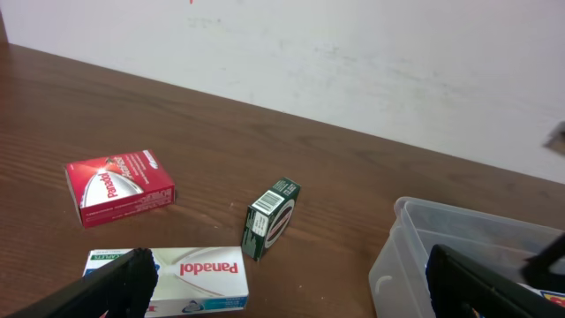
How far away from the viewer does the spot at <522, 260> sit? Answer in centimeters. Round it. About 29cm
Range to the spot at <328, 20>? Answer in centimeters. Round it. About 51cm
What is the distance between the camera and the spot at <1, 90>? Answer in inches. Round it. About 17in
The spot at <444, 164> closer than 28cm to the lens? No
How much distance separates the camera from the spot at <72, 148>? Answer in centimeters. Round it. About 36cm
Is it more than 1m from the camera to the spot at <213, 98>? No
